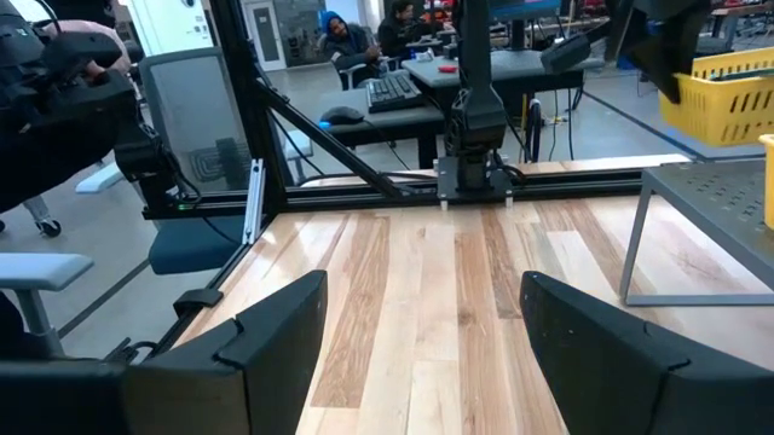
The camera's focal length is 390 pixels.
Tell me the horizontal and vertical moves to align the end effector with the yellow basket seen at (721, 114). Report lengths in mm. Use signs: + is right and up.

[+246, +26]

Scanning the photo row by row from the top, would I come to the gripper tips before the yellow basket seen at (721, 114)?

no

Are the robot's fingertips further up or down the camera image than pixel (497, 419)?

up

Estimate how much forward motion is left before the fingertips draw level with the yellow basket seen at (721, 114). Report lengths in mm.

215

